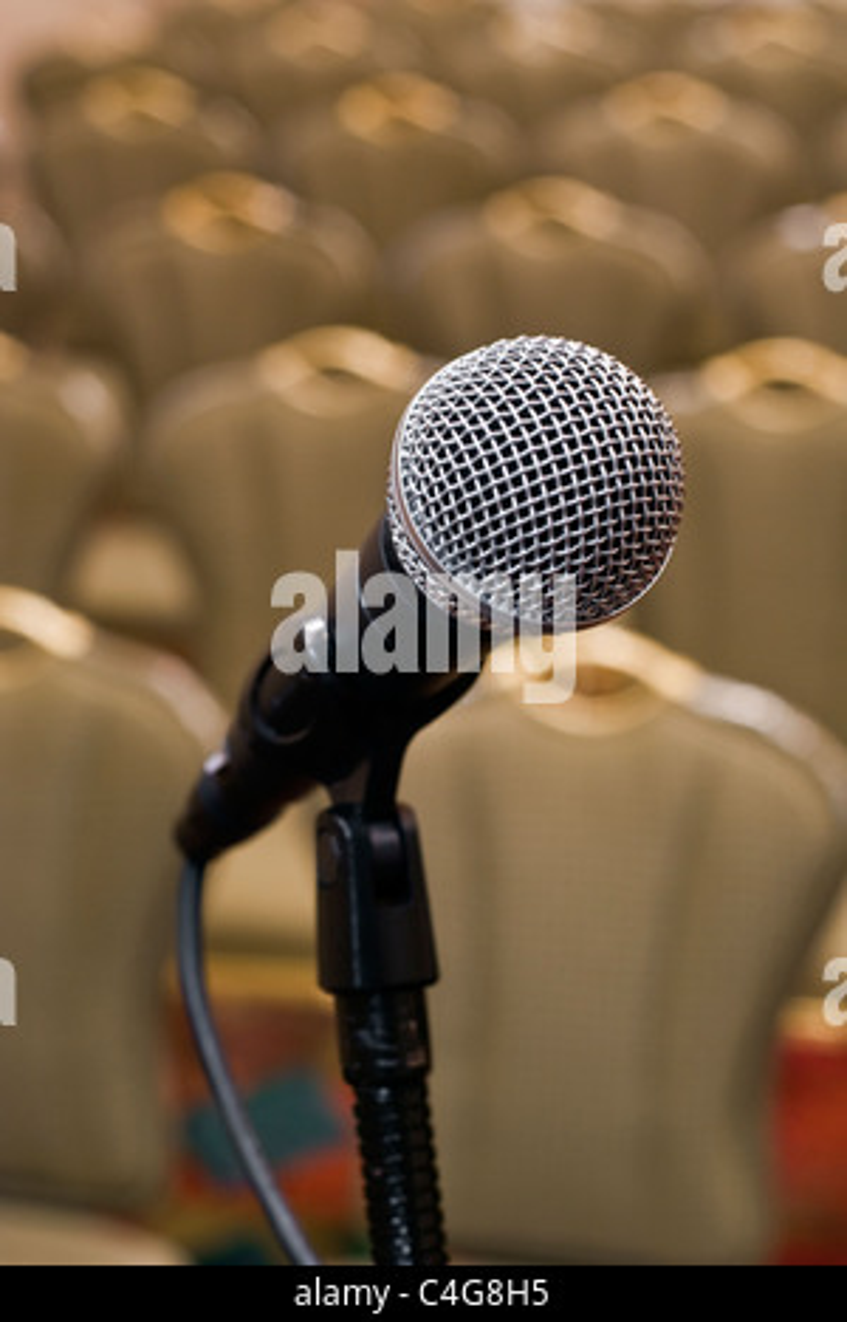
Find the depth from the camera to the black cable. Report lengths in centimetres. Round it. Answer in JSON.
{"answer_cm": 59}
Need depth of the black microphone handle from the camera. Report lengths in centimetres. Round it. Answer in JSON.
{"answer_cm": 54}
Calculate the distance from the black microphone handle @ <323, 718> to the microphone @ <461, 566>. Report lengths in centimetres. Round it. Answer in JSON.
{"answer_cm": 6}
